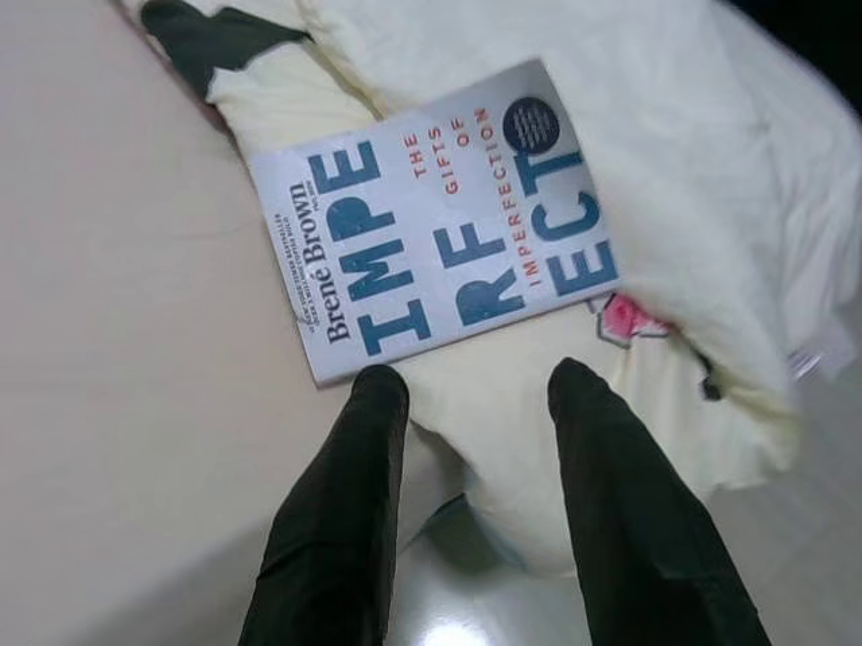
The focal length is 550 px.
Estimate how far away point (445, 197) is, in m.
0.332
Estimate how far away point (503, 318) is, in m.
0.326
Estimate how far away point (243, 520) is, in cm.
29.5
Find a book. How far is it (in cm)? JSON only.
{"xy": [438, 225], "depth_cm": 33.1}
